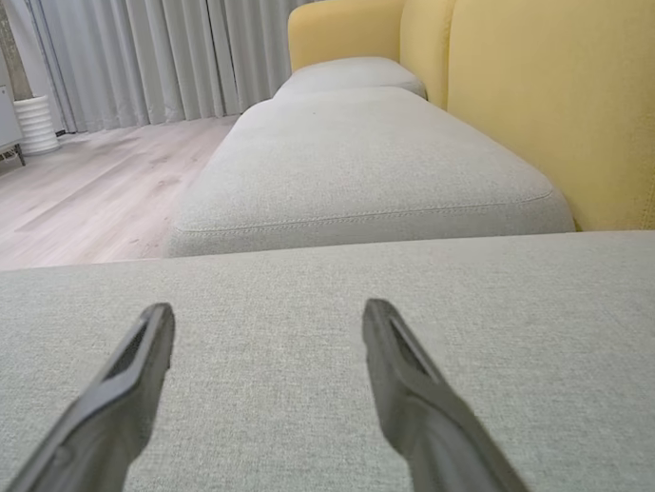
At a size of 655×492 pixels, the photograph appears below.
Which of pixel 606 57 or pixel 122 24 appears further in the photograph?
pixel 122 24

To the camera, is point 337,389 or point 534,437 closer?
point 534,437

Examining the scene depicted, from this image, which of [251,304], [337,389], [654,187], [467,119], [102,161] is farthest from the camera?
[102,161]

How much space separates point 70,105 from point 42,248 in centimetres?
271.6

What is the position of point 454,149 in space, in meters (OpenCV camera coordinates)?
(0.197, -0.149, 0.782)

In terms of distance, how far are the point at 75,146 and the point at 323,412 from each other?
11.610ft

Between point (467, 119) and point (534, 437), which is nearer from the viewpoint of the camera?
point (534, 437)

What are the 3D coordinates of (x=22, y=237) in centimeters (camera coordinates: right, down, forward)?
(-114.3, -3.7, 162.7)

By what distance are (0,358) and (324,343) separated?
224 millimetres

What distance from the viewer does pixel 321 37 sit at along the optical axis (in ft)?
9.040

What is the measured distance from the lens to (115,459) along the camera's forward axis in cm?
7.0

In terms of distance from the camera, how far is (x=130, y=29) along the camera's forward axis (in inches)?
137.16

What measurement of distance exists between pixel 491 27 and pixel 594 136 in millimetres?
564

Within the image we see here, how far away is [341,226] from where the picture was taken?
626mm

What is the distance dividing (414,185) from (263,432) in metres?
0.493

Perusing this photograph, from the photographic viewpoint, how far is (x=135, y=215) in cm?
172.1

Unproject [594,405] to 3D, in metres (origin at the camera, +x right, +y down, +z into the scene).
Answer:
(0.128, 0.078, 0.239)

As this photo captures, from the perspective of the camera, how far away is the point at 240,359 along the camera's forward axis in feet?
0.905

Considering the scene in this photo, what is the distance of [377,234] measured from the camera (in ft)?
2.053

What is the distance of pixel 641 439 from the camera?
0.220 metres

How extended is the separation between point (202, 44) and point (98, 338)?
12.042 feet

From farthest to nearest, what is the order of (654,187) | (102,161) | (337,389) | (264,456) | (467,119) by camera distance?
1. (102,161)
2. (467,119)
3. (654,187)
4. (337,389)
5. (264,456)

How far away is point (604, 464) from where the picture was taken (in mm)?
209
